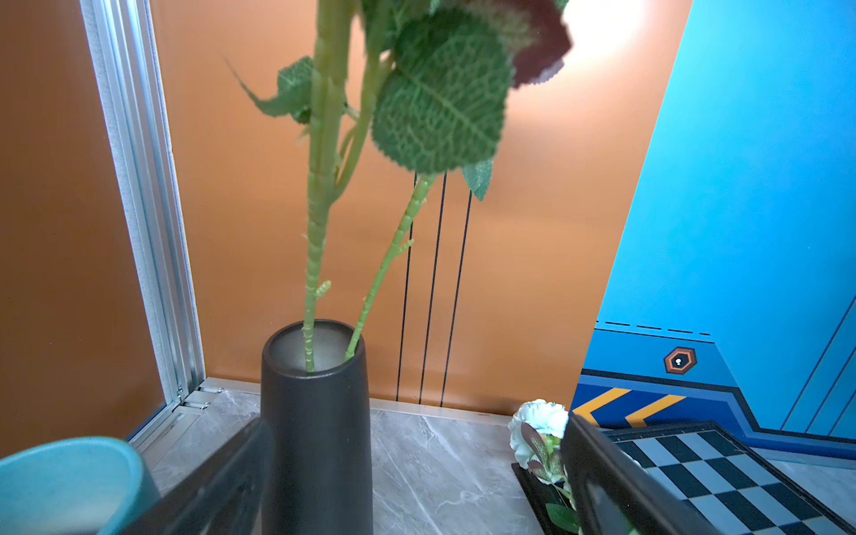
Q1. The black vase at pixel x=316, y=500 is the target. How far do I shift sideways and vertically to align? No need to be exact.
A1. 7 centimetres left / 15 centimetres down

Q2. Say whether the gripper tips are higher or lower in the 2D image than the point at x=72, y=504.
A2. higher

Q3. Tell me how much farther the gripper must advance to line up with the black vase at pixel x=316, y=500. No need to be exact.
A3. 5 centimetres

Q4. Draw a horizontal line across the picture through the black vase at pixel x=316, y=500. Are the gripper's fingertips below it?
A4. no

